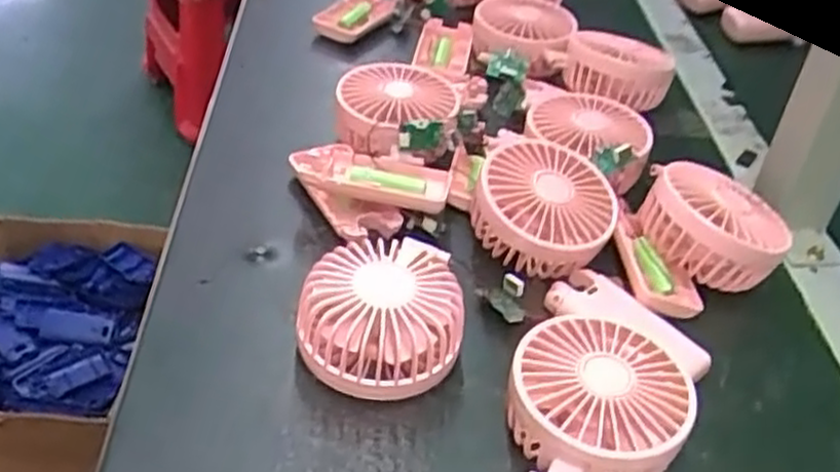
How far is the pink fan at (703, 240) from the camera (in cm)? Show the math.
Opposite edges: (649, 172), (787, 253)
Physical size: about 10.2 cm
Size in pixels = sqrt((787 - 649)^2 + (253 - 172)^2) = 160 px
Focal length: about 810 px
Depth = focal length * physical size / size in pixels = 810 * 10.2 / 160 = 51.6 cm
